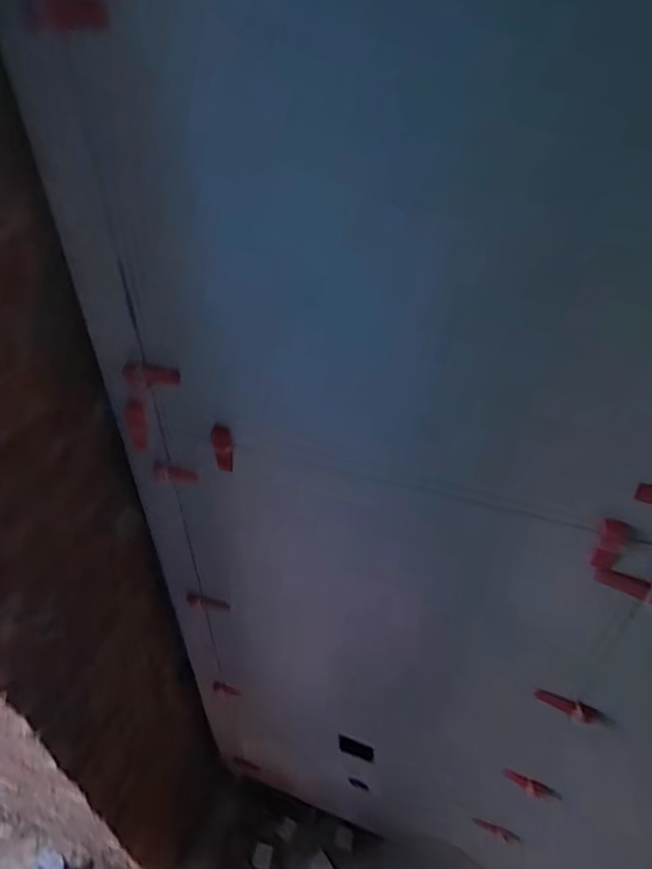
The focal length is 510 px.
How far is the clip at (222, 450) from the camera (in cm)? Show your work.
Edges: (219, 423), (227, 471)
Actual span ≈ 6.4 cm
Span in the image = sqrt((227 - 219)^2 + (471 - 423)^2) = 49 px
Depth = focal length * actual span / span in the image = 510 * 6.4 / 49 = 66.6 cm
